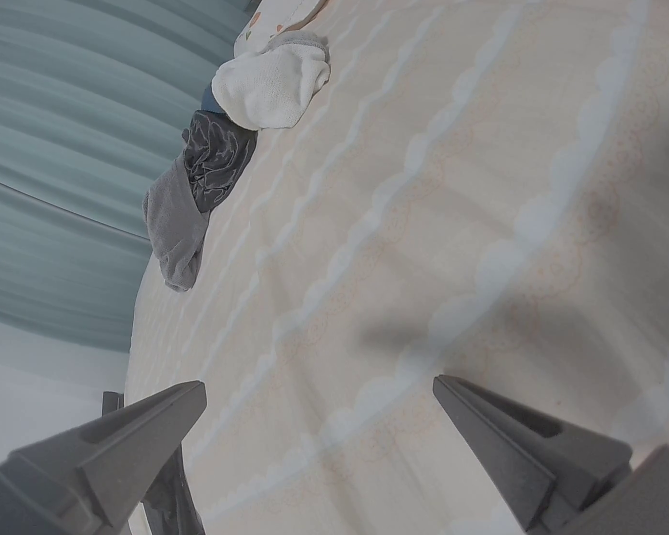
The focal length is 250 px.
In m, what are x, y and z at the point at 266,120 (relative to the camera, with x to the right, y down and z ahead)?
(-0.087, -0.193, 0.290)

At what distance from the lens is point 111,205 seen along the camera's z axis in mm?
1191

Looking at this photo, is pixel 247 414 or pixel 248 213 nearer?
pixel 247 414

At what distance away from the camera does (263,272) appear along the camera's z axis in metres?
0.222

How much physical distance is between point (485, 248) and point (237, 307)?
0.738 ft

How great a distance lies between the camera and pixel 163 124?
1075mm

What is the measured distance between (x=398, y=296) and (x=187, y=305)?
383 mm

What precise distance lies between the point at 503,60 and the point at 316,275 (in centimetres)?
17.8

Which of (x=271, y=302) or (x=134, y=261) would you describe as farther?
(x=134, y=261)

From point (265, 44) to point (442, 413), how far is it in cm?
64.4

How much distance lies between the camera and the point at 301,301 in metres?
0.174

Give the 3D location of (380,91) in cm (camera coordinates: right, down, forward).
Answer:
(3.9, -13.9, 17.1)

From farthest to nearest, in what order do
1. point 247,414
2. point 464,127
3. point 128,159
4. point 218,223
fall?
point 128,159
point 218,223
point 247,414
point 464,127

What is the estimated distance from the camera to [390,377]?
0.374 ft

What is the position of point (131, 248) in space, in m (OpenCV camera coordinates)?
(-1.435, -0.131, 1.431)

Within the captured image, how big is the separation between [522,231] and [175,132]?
5.273 ft

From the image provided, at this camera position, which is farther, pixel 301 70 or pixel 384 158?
pixel 301 70

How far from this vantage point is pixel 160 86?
36.92 inches

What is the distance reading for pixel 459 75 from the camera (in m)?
0.121

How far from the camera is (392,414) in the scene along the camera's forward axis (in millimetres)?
107

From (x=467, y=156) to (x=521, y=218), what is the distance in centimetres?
4.3

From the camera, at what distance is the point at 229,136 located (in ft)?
1.115

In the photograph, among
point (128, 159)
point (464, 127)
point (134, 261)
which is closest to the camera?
point (464, 127)
